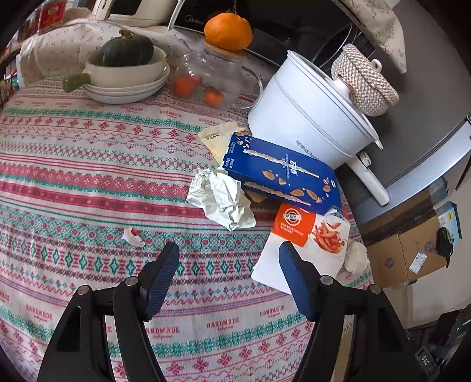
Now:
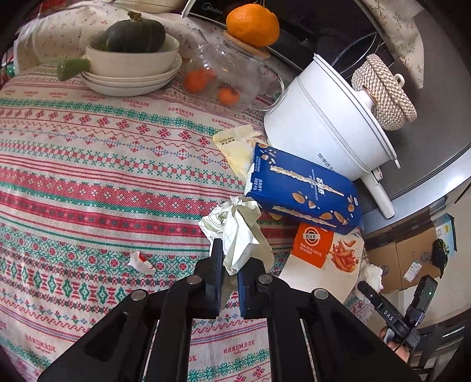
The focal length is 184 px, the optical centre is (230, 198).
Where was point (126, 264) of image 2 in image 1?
[120, 238]
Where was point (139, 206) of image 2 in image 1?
[133, 191]
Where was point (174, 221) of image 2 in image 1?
[162, 203]
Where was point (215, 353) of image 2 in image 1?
[199, 327]
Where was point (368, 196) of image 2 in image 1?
[361, 184]
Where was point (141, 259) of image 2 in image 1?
[132, 233]
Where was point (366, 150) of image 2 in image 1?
[343, 134]
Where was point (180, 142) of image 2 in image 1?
[169, 139]
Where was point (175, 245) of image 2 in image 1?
[162, 223]
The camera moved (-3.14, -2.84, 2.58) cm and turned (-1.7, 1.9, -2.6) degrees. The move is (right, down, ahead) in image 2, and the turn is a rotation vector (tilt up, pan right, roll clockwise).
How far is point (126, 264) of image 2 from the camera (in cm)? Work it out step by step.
Match in image 1: (120, 238)
Lens distortion: too large to triangulate
Depth ≈ 14.3 cm
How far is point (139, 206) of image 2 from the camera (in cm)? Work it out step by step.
Match in image 1: (133, 191)
Lens distortion: too large to triangulate
Depth ≈ 17.5 cm
